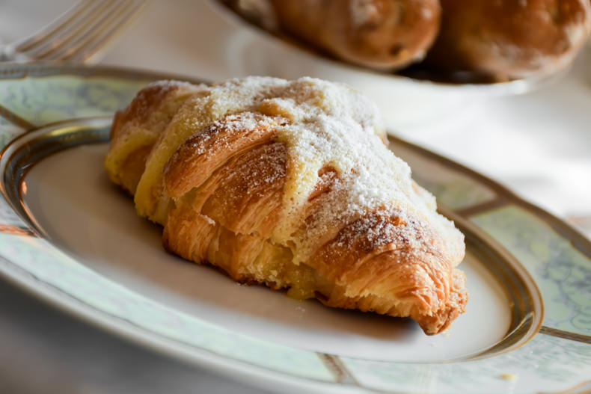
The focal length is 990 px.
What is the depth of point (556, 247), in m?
0.390
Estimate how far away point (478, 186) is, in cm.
42.8
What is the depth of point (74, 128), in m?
0.385
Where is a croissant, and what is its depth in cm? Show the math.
Pixel: (290, 194)
Edge pixels: (117, 113), (464, 280)
Size in the image = √((464 - 117)² + (280 - 113)²) = 385 px
Real size ≈ 12.5 cm
Distance = focal length · real size / size in the image = 990 · 12.5 / 385 = 32.1 cm
